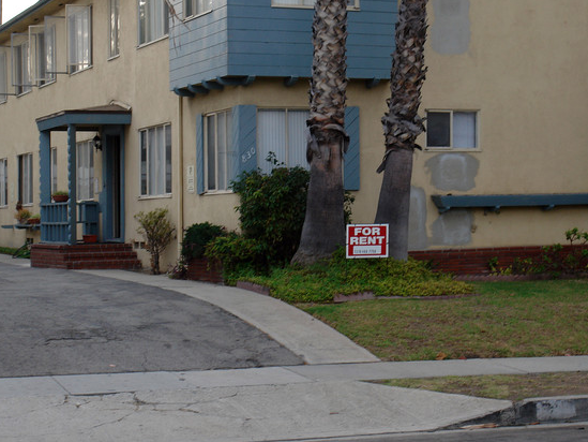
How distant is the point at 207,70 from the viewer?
19.7 m

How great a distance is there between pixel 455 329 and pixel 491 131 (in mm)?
7382

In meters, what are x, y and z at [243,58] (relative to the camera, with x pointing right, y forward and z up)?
(-0.87, 19.02, 2.81)

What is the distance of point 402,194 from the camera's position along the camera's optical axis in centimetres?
1825

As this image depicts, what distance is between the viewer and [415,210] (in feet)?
66.6

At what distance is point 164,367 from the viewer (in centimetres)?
1256

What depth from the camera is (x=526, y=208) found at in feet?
68.8

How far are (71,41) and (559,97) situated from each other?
13.0 m

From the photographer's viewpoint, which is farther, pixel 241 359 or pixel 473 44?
pixel 473 44

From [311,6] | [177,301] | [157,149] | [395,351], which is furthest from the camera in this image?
[157,149]

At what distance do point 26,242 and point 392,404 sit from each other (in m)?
22.2

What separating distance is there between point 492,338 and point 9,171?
23.5 m

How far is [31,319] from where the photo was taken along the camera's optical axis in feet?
48.7

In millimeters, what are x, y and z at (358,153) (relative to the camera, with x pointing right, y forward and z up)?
(1169, 19978, 1218)

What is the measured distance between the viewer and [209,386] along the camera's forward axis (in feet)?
37.9

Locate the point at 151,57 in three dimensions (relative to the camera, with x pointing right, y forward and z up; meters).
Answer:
(-2.97, 23.10, 3.41)

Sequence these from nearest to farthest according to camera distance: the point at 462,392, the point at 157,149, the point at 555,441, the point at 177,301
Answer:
the point at 555,441
the point at 462,392
the point at 177,301
the point at 157,149

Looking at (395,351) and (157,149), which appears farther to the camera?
(157,149)

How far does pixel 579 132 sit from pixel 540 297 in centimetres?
553

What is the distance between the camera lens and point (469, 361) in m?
13.0

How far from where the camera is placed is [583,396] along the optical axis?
34.4 feet

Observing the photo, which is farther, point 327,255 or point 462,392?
point 327,255

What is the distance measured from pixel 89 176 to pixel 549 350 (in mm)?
16276
